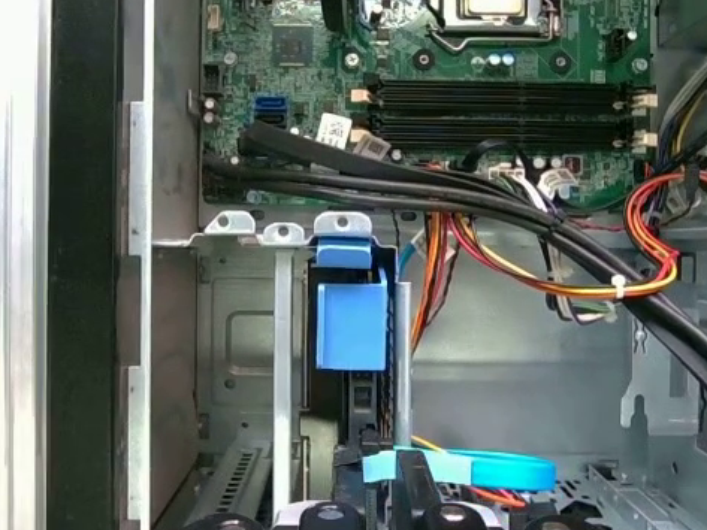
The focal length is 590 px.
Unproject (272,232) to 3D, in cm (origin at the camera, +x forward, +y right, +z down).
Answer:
(17.9, -2.5, -1.0)

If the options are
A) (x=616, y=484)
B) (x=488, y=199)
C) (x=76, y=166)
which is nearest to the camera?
(x=76, y=166)

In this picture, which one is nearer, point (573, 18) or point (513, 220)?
point (513, 220)

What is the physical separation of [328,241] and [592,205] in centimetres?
20.3

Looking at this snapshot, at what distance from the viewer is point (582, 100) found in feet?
1.04

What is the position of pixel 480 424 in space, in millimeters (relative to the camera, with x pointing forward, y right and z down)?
(342, 73, 91)

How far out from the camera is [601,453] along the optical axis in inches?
13.62

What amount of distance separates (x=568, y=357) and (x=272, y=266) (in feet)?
0.58

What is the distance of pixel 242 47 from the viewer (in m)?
0.32

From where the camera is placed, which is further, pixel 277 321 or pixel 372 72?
pixel 372 72

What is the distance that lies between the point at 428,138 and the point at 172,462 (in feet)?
0.68

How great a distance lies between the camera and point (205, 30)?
0.32 metres

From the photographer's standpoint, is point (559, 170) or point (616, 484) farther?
point (616, 484)

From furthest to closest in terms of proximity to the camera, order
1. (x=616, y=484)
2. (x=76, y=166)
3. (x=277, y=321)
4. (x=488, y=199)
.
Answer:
1. (x=616, y=484)
2. (x=488, y=199)
3. (x=277, y=321)
4. (x=76, y=166)

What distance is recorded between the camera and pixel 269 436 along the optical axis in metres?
0.34

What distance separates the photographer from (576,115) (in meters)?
0.32

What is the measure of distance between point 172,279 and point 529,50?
0.742 feet

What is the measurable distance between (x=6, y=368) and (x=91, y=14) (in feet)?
0.83

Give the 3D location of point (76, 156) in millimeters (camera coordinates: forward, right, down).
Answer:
(161, -77, -30)

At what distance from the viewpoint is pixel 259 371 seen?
0.34m

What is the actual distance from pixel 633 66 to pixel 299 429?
0.885 feet

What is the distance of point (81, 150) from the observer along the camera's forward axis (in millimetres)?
161

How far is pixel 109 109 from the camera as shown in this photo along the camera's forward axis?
0.529 ft
